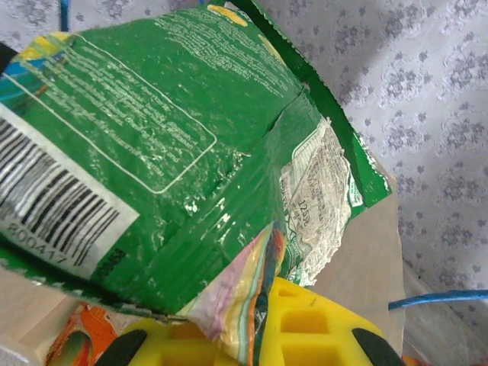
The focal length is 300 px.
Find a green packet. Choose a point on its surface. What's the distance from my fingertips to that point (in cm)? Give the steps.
Where the fingertips would meet: at (248, 296), depth: about 9.3 cm
Green packet: at (180, 144), depth: about 6.0 cm
Forward = object depth - fingertip depth = 6.0 - 9.3 = -3.3 cm
Right of the fingertips: about -1.4 cm
Down from the fingertips: about -4.3 cm
Total distance = sqrt(forward^2 + right^2 + down^2) = sqrt((-3.3)^2 + (-1.4)^2 + (-4.3)^2) = 5.6 cm
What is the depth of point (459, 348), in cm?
47.9
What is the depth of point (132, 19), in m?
0.517
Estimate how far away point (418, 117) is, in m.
0.455
